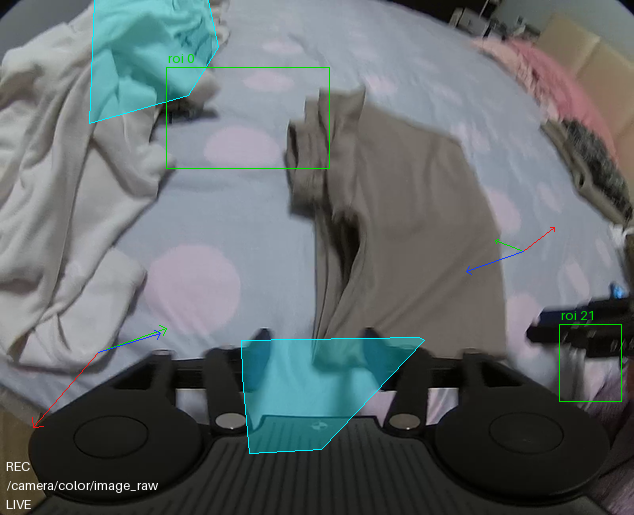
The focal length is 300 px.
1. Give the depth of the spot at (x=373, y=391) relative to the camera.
Roughly 19.2 centimeters.
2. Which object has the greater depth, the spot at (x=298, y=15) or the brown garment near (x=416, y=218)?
The spot at (x=298, y=15).
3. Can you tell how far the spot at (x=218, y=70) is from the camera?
Roughly 33.0 centimeters.
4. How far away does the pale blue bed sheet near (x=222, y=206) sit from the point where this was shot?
Roughly 23.2 centimeters.
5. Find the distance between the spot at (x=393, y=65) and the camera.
Roughly 47.1 centimeters.
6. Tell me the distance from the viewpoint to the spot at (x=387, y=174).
Roughly 27.8 centimeters.
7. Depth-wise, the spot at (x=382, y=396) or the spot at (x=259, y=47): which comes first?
The spot at (x=382, y=396).
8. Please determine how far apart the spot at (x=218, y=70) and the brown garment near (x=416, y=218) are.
Roughly 33.3 centimeters.
